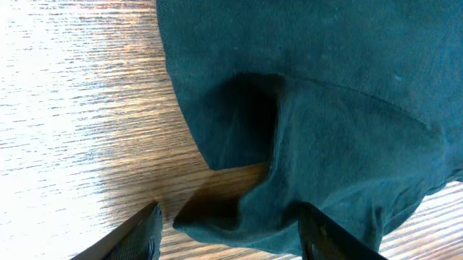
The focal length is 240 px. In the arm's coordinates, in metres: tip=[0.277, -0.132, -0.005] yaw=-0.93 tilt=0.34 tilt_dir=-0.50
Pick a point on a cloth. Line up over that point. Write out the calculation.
Cloth: at (317, 82)
Spot straight below the gripper: (222, 198)
Gap right in the picture ≈ 0.041 m
Gap up in the picture ≈ 0.050 m
Picture right, in the arm's axes = (cos(yaw), sin(yaw)) = (cos(-0.93), sin(-0.93)) = (0.598, -0.802)
Picture up, in the arm's axes = (-sin(yaw), cos(yaw)) = (0.802, 0.598)
Move = gap right * picture right + gap up * picture up = 0.041 * (0.598, -0.802) + 0.050 * (0.802, 0.598) = (0.065, -0.003) m
Goal = tip + move = (0.277, -0.132) + (0.065, -0.003) = (0.342, -0.135) m
Length of the move = sqrt(0.065^2 + (-0.003)^2) = 0.065 m
Lined up before the move (within 0.02 m)? 0.065 >= 0.02, so no
